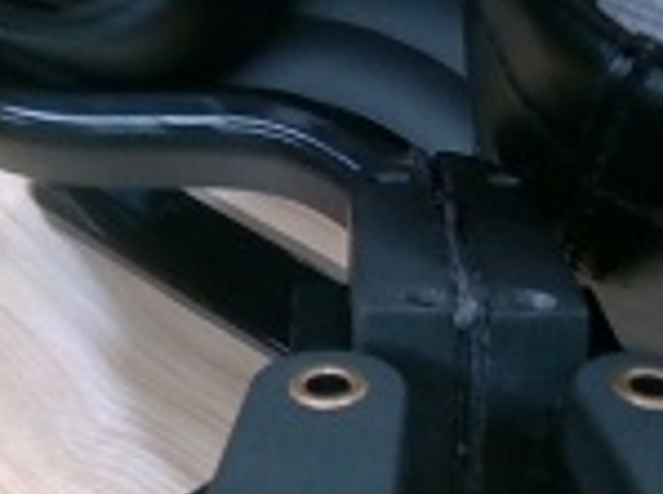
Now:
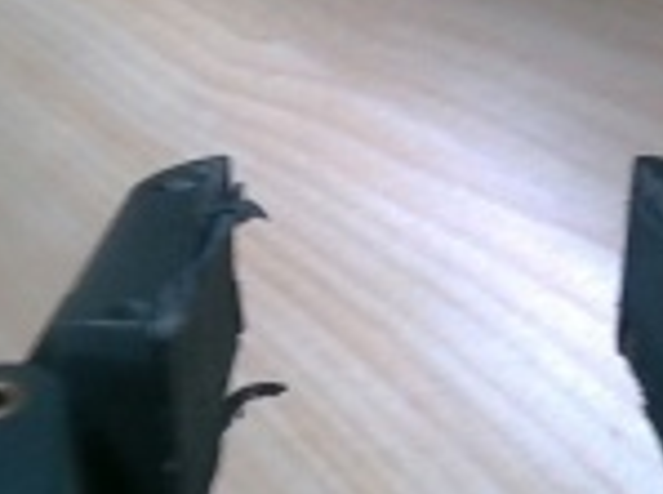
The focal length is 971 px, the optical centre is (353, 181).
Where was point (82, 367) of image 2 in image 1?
on the gripper
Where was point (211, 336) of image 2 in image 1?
on the gripper
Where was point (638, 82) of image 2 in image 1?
out of view
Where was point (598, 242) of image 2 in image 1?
out of view
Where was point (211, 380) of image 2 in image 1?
on the gripper
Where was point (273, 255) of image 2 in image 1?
out of view
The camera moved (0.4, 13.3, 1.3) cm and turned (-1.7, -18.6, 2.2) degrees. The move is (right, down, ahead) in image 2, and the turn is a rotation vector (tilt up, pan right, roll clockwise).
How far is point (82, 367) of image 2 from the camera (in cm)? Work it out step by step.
Same point in image 1: it moves with the camera, so can't triangulate
Depth by eye ~ 7.3 cm
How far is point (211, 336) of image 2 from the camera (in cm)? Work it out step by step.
Same point in image 1: it moves with the camera, so can't triangulate
Depth by eye ~ 8.5 cm
